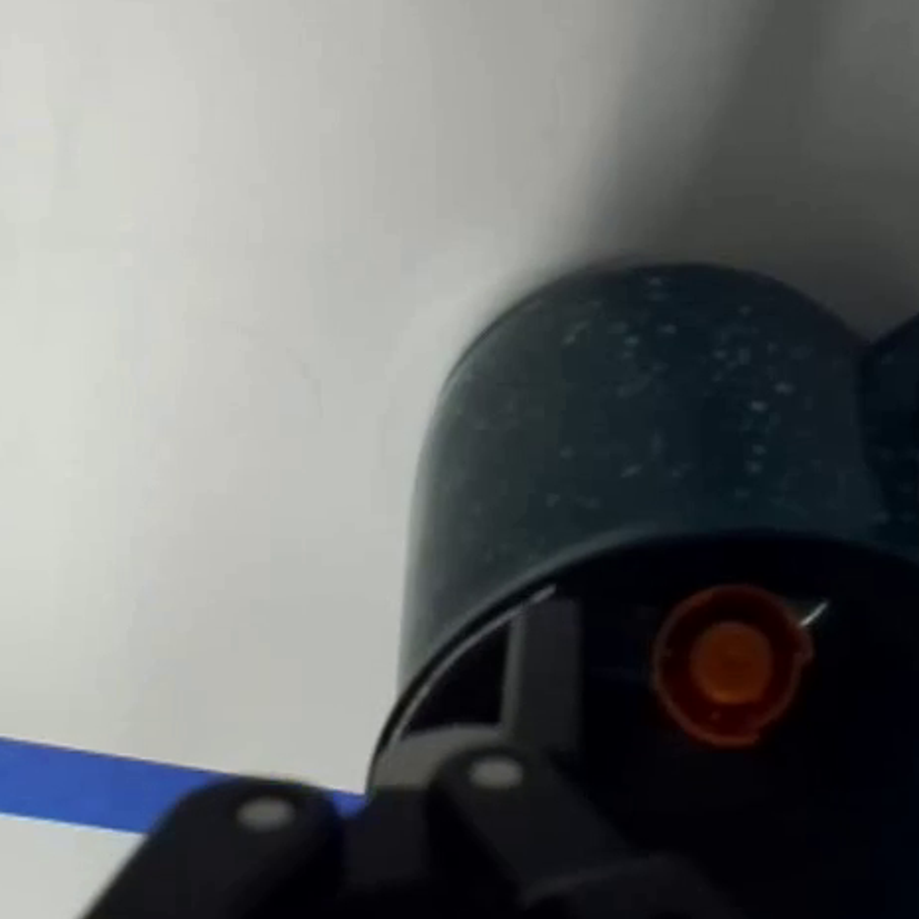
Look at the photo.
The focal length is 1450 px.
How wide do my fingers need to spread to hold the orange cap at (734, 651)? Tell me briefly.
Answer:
Approximately 0.8in.
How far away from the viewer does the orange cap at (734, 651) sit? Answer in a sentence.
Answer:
That's 6.9in.
